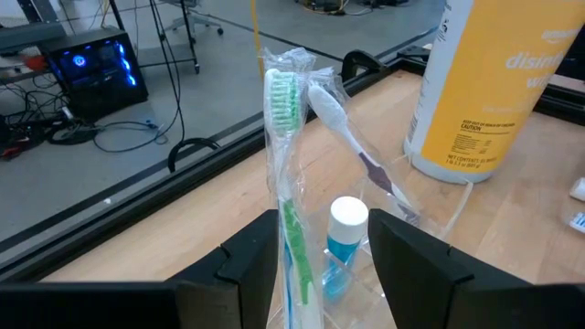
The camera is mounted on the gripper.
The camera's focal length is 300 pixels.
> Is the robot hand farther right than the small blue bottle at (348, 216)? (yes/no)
no
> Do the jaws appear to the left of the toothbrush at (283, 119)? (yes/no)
no
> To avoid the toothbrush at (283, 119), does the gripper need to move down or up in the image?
down
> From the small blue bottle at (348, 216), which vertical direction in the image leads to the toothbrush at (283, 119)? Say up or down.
up
